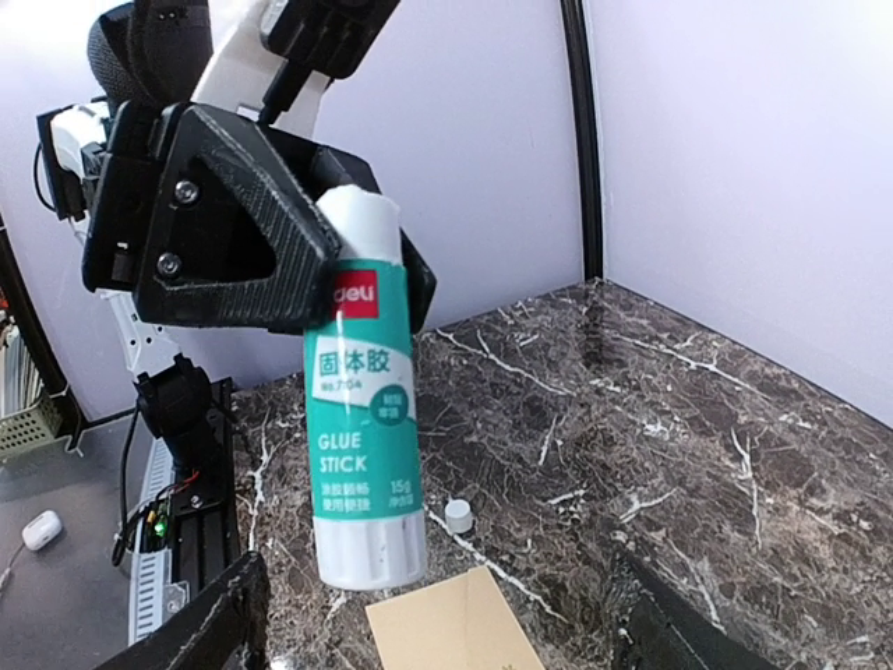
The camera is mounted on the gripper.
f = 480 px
- With one ping from a sonar on the camera, would it pick up the echo off the white cap at pixel (x=364, y=217) after the one off the envelope?
- no
- Suppose the envelope and the white cap at pixel (x=364, y=217) traded spots. Would the envelope then be nearer the camera than the white cap at pixel (x=364, y=217)?
- yes
- With y growing downward, would a filter keeping objects whose y is greater than the y of the envelope keep the white cap at pixel (x=364, y=217)?
- no
